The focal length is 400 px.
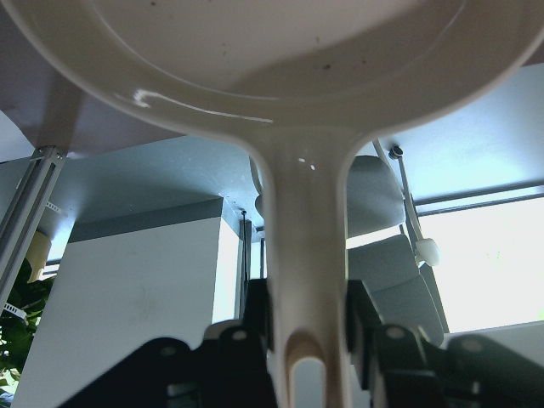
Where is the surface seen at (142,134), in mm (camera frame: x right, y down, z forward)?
(-197, -98, 574)

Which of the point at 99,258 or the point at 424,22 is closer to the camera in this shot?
the point at 424,22

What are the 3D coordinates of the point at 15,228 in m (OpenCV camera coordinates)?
(-0.339, 0.033, 0.510)

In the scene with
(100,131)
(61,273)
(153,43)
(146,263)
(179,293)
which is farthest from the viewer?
(61,273)

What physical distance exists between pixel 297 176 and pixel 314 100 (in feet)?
0.208

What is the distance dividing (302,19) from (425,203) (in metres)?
2.041

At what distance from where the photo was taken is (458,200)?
2067 millimetres

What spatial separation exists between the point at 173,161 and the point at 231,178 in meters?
0.282

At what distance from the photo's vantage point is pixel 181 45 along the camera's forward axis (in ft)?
0.609

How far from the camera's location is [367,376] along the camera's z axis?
0.120 metres

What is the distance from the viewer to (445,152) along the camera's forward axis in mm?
1766

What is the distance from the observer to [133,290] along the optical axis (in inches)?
73.42

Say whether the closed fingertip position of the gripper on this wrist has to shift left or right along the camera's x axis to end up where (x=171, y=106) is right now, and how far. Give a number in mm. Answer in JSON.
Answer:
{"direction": "left", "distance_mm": 57}

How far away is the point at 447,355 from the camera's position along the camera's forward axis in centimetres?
10.7

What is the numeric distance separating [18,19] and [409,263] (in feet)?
4.404

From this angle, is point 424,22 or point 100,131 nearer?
point 424,22

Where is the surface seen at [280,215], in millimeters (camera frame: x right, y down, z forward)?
(0, 5, 145)

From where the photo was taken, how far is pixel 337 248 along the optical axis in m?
0.145

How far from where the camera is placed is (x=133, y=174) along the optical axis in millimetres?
1846

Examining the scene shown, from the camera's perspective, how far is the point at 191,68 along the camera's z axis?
189 mm

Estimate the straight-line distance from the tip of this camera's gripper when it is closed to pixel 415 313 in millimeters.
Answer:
1255

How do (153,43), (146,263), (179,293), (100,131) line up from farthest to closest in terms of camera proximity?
(146,263), (179,293), (100,131), (153,43)

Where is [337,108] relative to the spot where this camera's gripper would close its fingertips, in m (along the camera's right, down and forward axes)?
(0.016, -0.082, 0.024)

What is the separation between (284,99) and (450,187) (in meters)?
1.976

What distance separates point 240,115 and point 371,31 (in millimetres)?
75

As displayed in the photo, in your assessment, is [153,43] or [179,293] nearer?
[153,43]

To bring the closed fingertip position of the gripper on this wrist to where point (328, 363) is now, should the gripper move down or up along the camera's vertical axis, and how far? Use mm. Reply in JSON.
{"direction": "down", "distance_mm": 19}
